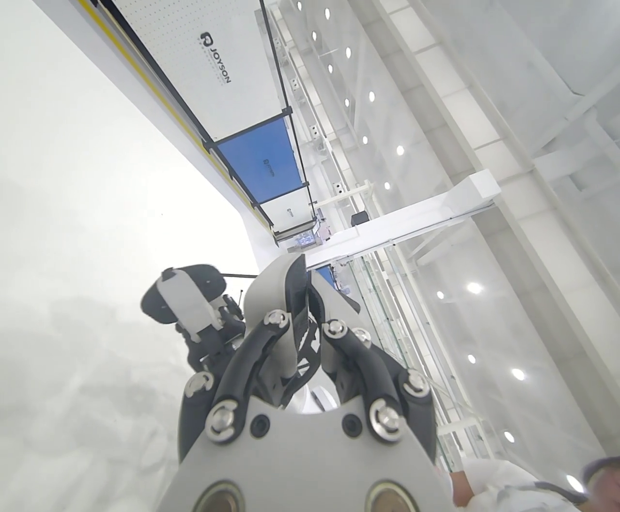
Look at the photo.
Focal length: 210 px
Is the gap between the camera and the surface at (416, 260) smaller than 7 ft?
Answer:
nope
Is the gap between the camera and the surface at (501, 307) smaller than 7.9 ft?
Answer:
nope
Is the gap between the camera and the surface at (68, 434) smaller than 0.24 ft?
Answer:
nope
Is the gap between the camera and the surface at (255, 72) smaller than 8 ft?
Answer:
yep
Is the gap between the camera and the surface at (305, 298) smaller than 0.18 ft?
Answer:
nope
